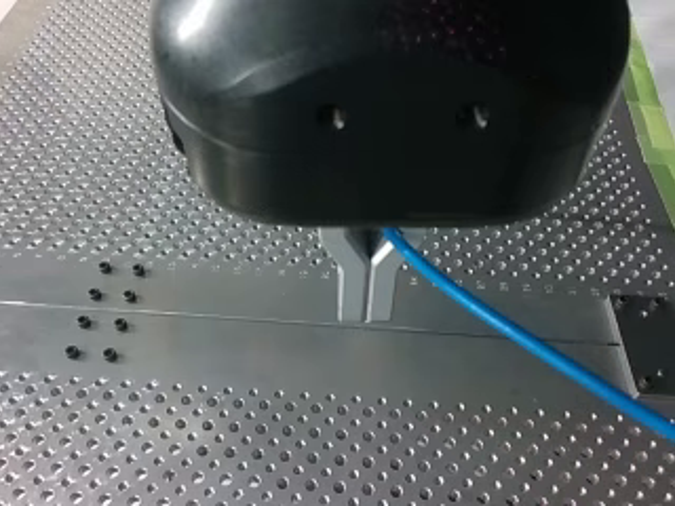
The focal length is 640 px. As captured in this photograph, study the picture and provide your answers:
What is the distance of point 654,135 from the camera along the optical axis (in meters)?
0.734

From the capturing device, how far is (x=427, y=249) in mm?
604

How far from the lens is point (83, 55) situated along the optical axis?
2.617 feet

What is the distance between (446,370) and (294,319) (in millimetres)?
132

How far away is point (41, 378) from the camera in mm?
492

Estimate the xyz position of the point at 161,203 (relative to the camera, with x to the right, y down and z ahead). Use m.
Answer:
(-0.174, -0.049, 0.629)

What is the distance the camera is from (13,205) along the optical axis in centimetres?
61.8

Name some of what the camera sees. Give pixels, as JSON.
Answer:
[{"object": "cable", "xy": [543, 351]}]

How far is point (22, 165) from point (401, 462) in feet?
1.594

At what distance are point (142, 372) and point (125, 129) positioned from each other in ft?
1.042

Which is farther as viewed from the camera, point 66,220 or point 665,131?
point 665,131

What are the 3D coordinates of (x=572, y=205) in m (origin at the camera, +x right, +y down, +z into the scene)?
(0.235, -0.047, 0.652)

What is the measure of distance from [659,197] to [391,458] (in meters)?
0.408

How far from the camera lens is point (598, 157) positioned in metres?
0.705

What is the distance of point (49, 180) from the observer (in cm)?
64.5

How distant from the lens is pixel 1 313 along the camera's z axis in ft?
1.747

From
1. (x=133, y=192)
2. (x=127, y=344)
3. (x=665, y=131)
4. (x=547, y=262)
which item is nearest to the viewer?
(x=127, y=344)

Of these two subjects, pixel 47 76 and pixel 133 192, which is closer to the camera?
pixel 133 192
